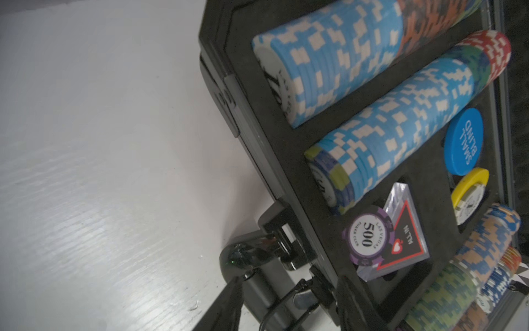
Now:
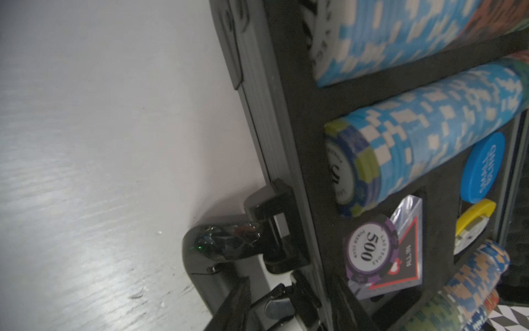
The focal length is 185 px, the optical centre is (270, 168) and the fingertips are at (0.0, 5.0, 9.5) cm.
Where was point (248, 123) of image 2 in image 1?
[251, 160]
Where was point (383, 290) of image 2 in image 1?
[391, 269]
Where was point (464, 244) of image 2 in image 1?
[467, 213]
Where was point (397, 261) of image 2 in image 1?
[398, 242]
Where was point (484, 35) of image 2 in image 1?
[426, 40]
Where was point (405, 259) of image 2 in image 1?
[406, 238]
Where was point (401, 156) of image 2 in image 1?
[364, 163]
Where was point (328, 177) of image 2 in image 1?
[316, 189]
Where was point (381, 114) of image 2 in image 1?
[345, 135]
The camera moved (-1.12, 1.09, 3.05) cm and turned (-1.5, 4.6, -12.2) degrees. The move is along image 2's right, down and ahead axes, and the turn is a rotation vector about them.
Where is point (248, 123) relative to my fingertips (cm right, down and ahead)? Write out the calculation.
In image 1: (251, 160)
Lens distortion: small, but non-square pixels can throw off triangulation
Depth ≈ 12.1 cm
Right of the camera ≈ -1.4 cm
Down from the camera ≈ -2.7 cm
From the fingertips = (right, down, depth) - fingertips = (-1.4, -2.7, 12.1) - (0.0, 5.0, 9.5) = (-1.4, -7.7, 2.6) cm
Between the fingers? no
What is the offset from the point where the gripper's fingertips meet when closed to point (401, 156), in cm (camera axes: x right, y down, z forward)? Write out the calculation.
In image 1: (364, 163)
Lens distortion: small
With the camera's turn undone = (364, 163) rotated by (1.5, -4.6, 12.2) degrees = (346, 176)
Disparity in x = 346 - 401 = -55 px
Pixels from centre = 346 - 270 = 76 px
Depth = (focal length × move right - pixels from centre × move ahead) / disparity = (185 × (-1.12) - 76 × 3.05) / (-55) = (-207.2 - 231.8) / (-55) = -439 / (-55) = 8.0 cm
Right of the camera = (x - centre x) × depth / focal length = (401 - 270) × 8.0 / 185 = 5.7 cm
Down from the camera = (y - centre y) × depth / focal length = (156 - 168) × 8.0 / 185 = -0.5 cm
From the fingertips = (right, down, depth) - fingertips = (5.7, -0.5, 8.0) - (0.0, 5.0, 9.5) = (5.7, -5.5, -1.5) cm
Between the fingers? no
